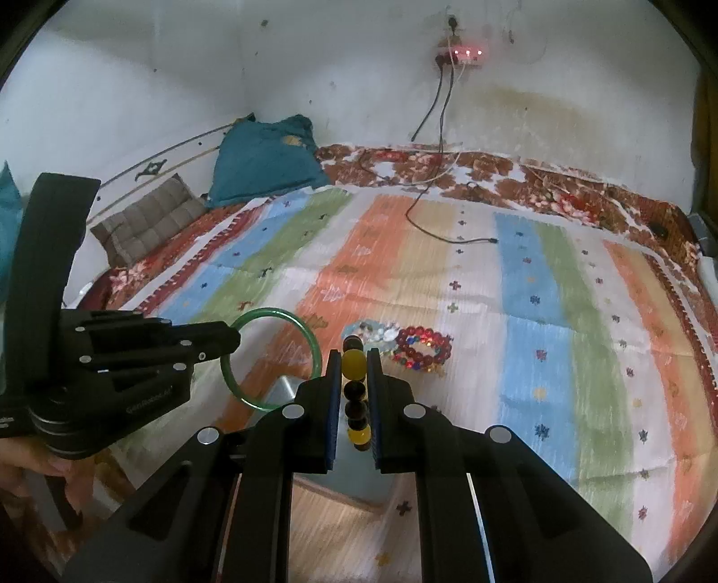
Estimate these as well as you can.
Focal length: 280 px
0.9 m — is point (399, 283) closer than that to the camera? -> yep
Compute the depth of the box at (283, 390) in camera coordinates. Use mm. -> 263 mm
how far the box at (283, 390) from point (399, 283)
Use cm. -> 26.3 cm
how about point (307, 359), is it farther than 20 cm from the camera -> yep
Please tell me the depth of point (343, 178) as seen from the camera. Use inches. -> 33.6 in
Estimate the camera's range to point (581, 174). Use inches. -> 27.2 in
